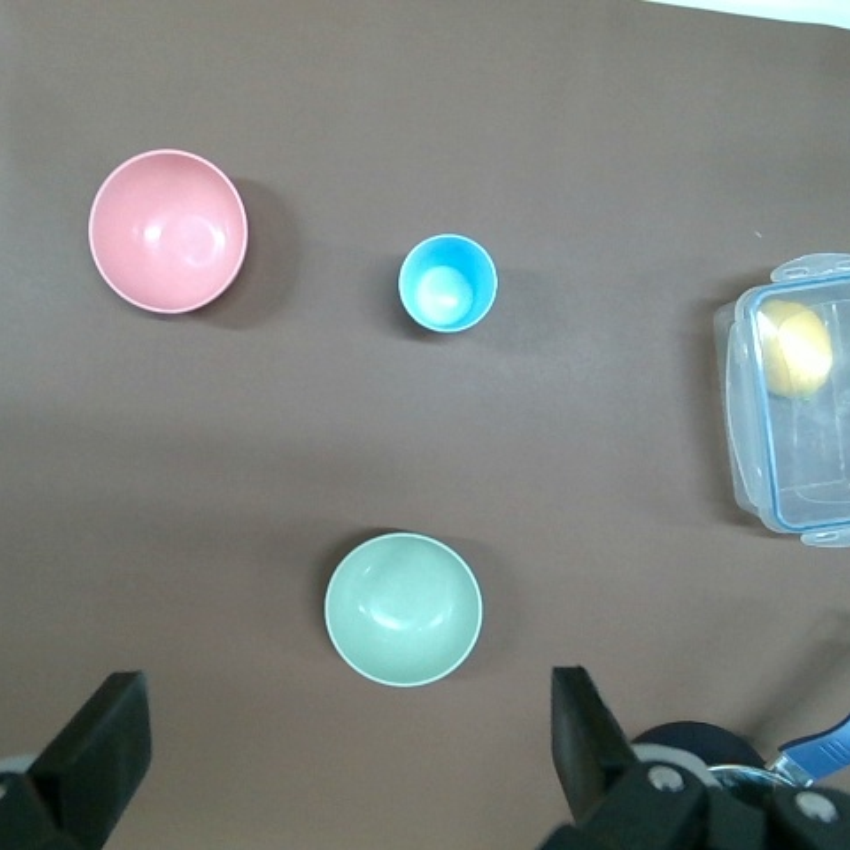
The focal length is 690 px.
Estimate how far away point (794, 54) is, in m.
0.60
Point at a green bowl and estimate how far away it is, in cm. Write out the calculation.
Location: (402, 594)
Endpoints: (324, 610), (480, 610)
Apparent size = 480 - 324 = 156 px
Real size ≈ 13.9 cm
Distance from the camera = focal length * real size / apparent size = 690 * 13.9 / 156 = 61.5 cm
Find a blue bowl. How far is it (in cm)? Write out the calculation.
Location: (450, 282)
Endpoints: (448, 234), (448, 332)
Apparent size = 332 - 234 = 98 px
Real size ≈ 8.3 cm
Distance from the camera = focal length * real size / apparent size = 690 * 8.3 / 98 = 58.4 cm
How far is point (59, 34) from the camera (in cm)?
61.5
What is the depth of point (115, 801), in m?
0.13
